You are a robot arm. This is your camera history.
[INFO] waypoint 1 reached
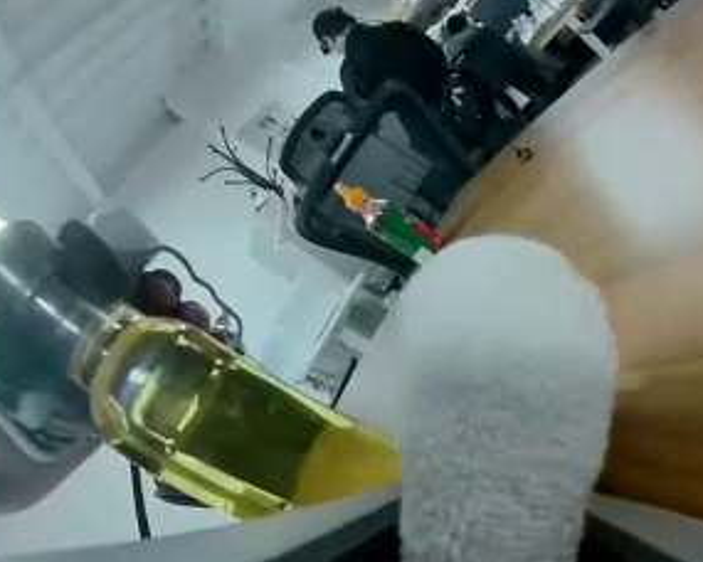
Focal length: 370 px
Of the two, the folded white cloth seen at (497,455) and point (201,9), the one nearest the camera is the folded white cloth seen at (497,455).
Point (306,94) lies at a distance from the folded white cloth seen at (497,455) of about 3.51 meters.
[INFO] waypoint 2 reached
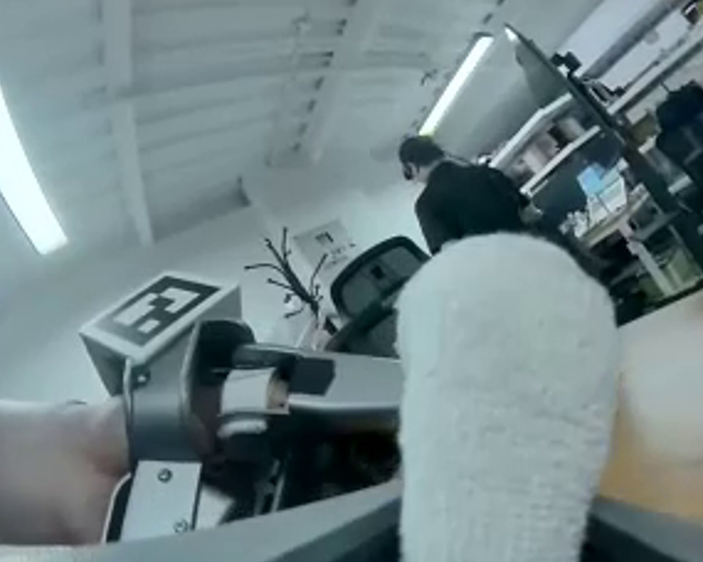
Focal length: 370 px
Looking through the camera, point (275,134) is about 3.16 meters away.
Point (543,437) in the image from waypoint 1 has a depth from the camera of 0.07 meters.
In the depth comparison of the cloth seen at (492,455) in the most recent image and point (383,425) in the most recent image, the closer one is the cloth seen at (492,455) in the most recent image.
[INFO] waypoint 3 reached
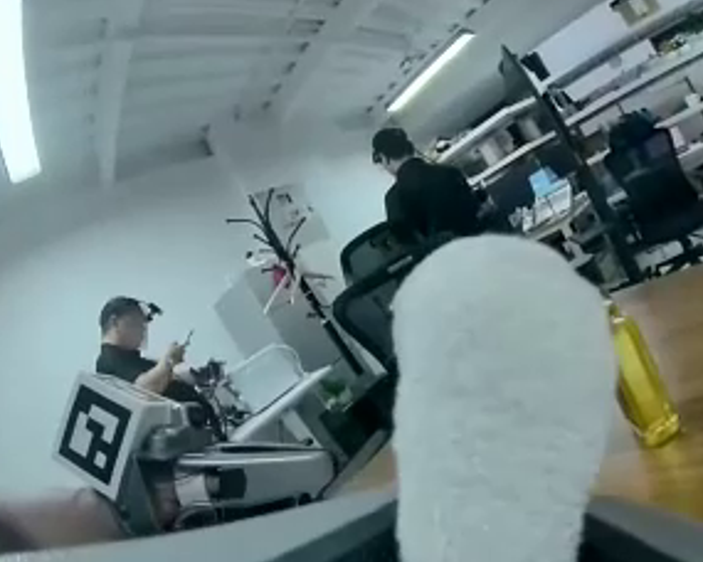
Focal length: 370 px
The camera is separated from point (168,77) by 2.51 meters.
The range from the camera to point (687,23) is 1.91 meters.
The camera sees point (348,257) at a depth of 1.30 meters.
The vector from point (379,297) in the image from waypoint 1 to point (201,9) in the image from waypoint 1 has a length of 2.60 meters.
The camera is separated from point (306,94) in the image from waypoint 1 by 3.15 meters.
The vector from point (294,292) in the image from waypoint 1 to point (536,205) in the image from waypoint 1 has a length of 1.79 meters.
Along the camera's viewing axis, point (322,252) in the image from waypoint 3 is 3.29 meters out.
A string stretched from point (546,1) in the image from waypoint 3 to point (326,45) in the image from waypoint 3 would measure 2.26 meters.
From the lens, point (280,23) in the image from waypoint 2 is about 2.21 meters away.
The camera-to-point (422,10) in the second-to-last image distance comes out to 2.62 meters.
